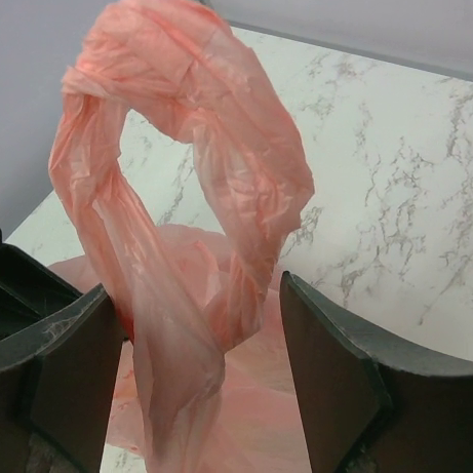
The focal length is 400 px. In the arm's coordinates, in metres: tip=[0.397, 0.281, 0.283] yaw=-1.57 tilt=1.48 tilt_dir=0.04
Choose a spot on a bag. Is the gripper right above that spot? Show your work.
Bag: at (184, 326)
Where the gripper would land: (203, 283)
Gap right in the image ≈ -0.001 m
Gap up in the image ≈ -0.021 m
Image right, in the arm's axes = (cos(yaw), sin(yaw)) = (cos(-1.57), sin(-1.57)) = (0.001, -1.000)
Image up, in the arm's axes = (-sin(yaw), cos(yaw)) = (1.000, 0.001)
Move = gap right × image right + gap up × image up = -0.001 × (0.001, -1.000) + (-0.021) × (1.000, 0.001) = (-0.021, 0.001) m
Goal = tip + move = (0.397, 0.281) + (-0.021, 0.001) = (0.376, 0.282) m
Distance to move = √((-0.021)² + 0.001²) = 0.021 m
Lined up (within 0.02 m)? 0.021 ≥ 0.02, so no
